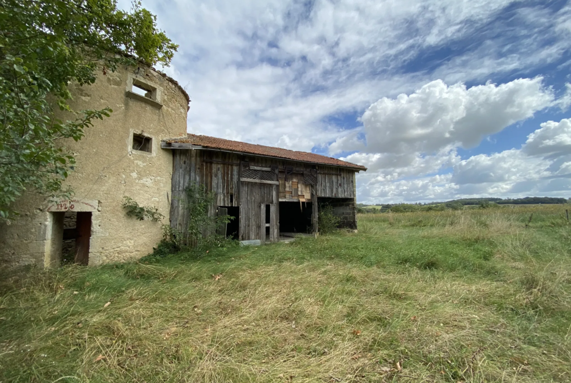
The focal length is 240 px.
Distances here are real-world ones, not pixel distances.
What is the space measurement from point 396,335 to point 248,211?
721 cm

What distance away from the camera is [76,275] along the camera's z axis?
528 centimetres

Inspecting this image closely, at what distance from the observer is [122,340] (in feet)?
10.4

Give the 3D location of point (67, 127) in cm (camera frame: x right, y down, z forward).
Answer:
(-368, -108, 409)

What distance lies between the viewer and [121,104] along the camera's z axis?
6.87 m

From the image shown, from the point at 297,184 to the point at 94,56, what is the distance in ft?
27.1

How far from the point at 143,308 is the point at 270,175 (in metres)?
7.24

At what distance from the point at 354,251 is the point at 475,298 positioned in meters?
3.89

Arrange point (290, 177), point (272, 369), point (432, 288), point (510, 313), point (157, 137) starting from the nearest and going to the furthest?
point (272, 369) < point (510, 313) < point (432, 288) < point (157, 137) < point (290, 177)

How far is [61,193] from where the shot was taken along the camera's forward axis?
5789 millimetres

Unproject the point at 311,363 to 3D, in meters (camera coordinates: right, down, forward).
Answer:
(0.30, 1.99, 2.80)

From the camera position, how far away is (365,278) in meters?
5.57

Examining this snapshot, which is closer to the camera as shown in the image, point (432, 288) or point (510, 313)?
point (510, 313)

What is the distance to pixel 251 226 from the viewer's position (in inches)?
387

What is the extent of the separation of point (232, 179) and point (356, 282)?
19.8 feet

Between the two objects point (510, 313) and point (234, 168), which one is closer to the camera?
point (510, 313)

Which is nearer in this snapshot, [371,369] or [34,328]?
[371,369]

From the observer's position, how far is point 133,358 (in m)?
2.88

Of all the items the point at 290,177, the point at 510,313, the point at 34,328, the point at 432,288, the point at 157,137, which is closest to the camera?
the point at 34,328

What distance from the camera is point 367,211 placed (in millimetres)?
30438

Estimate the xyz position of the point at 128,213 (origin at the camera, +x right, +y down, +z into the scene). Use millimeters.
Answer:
(-4456, 622, 6887)

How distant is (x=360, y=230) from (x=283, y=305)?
11.0 m

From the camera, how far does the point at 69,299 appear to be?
4270 mm
